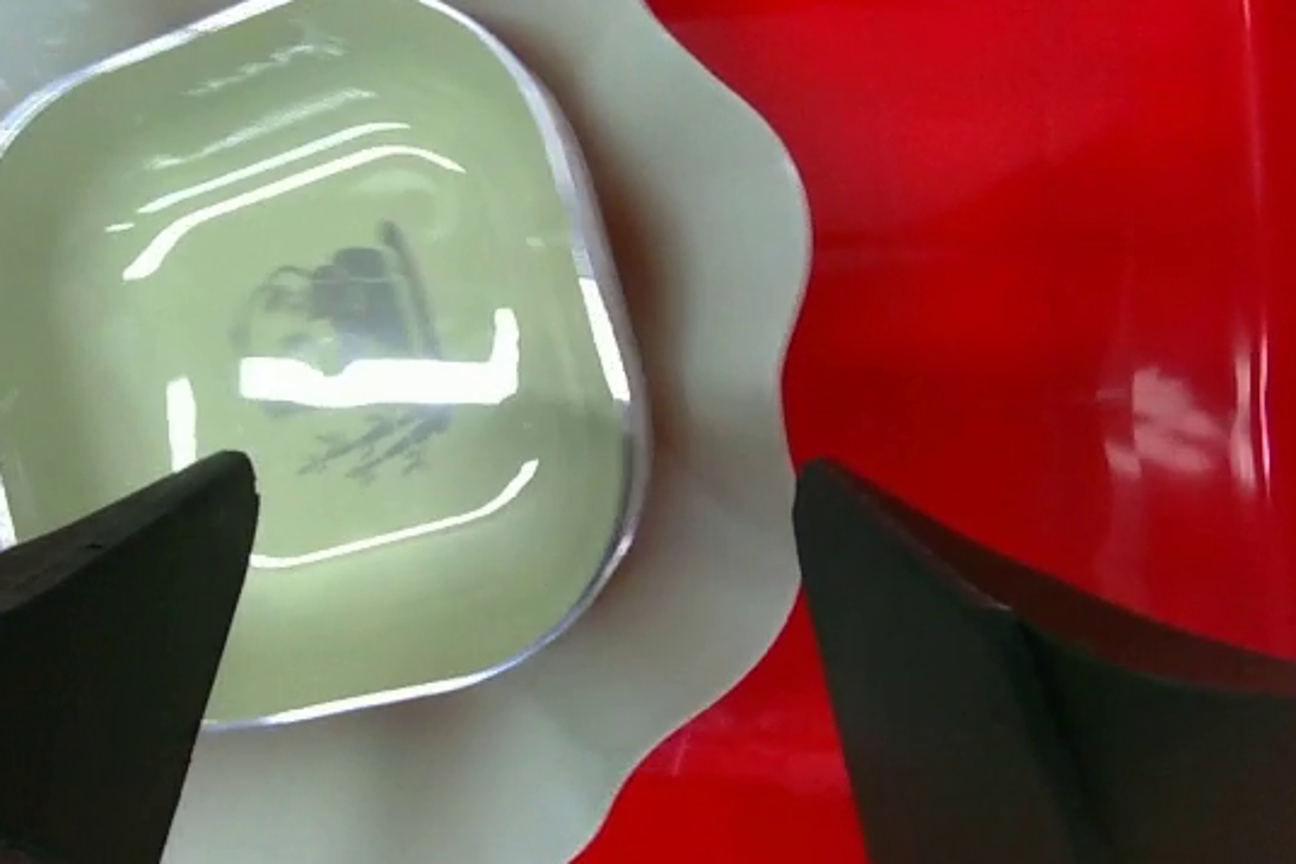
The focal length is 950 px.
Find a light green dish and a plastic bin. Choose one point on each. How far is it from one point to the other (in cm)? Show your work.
Light green dish: at (290, 235), depth ≈ 22.8 cm
Plastic bin: at (1005, 6), depth ≈ 22.7 cm
Offset in the image plane ≈ 18.1 cm
Depth offset = 22.8 − 22.7 = 0.1 cm
Total distance = √(offset in the image plane² + depth offset²) = √(18.1² + 0.1²) = 18.1 cm
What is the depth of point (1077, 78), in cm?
22.4
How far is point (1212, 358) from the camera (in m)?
0.217
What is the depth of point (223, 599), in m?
0.136
